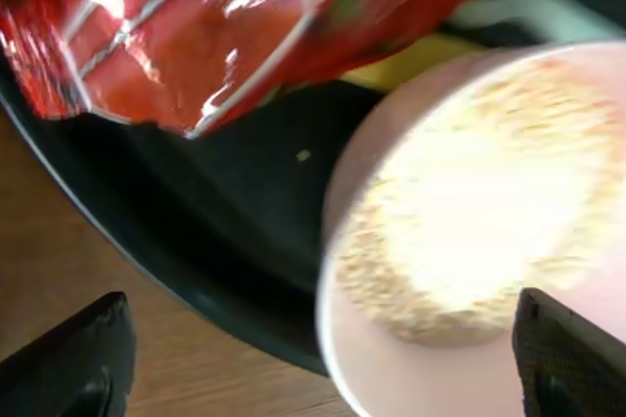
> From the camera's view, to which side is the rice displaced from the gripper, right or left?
Right
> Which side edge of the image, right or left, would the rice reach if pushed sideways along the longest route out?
Left
